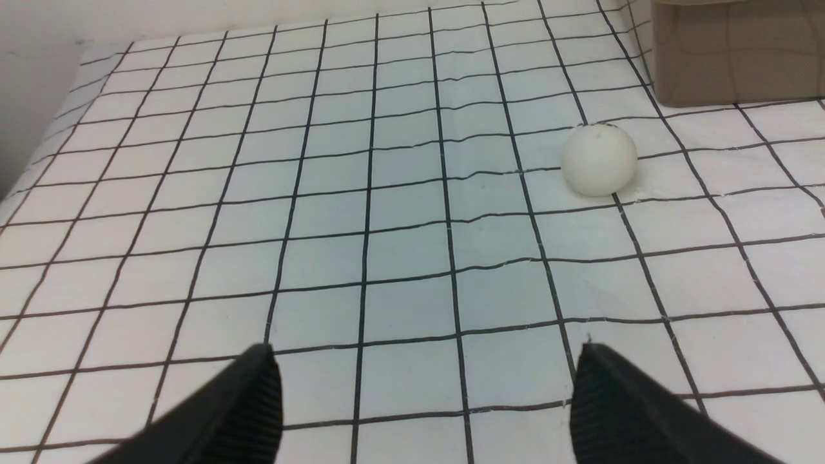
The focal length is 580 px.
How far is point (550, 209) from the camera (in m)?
0.333
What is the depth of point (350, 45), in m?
0.508
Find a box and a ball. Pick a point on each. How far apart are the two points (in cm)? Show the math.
Box: pixel (731, 50), depth ≈ 33.7 cm
Ball: pixel (600, 158), depth ≈ 31.1 cm
Offset across the image ≈ 10.7 cm
Depth offset = 33.7 − 31.1 = 2.6 cm
Total distance = √(offset across the image² + depth offset²) = √(10.7² + 2.6²) = 11.0 cm
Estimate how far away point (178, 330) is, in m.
0.304
